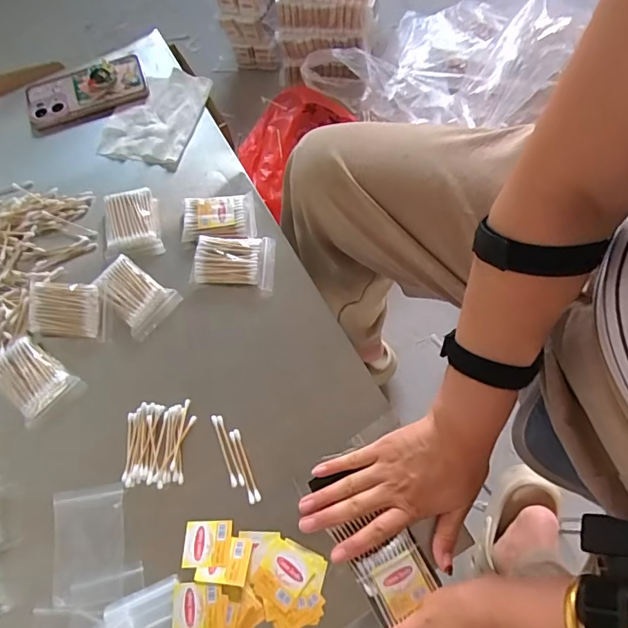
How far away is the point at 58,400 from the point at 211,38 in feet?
3.38

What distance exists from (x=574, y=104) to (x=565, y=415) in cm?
26.3

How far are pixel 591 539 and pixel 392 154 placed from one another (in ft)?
1.21

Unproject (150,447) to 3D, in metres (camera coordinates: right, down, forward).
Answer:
(-0.161, 0.132, 0.464)

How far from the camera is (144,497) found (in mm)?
453

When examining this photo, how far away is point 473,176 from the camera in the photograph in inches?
17.19

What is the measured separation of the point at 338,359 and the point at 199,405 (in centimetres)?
15.2

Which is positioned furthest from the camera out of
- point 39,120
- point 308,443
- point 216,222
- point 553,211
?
point 39,120

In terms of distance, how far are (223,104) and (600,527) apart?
1.23 meters

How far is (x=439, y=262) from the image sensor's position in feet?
1.57

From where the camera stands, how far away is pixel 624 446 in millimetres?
349

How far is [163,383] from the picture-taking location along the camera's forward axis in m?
0.49

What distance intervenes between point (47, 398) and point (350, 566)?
1.118 feet

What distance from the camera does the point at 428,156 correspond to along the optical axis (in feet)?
1.50

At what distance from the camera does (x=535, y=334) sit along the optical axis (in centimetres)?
34.1

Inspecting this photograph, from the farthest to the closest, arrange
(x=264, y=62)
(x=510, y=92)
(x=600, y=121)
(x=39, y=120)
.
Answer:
(x=264, y=62), (x=510, y=92), (x=39, y=120), (x=600, y=121)

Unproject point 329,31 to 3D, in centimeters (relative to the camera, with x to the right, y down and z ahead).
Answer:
(3.4, -62.3, 103.9)

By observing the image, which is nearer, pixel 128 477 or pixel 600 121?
pixel 600 121

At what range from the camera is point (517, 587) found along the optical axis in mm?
358

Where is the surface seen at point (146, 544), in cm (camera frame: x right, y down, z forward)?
(-15.7, 21.6, 44.1)

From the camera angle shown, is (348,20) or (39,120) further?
(348,20)

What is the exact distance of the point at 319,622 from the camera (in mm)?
412

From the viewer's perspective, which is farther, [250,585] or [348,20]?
[348,20]
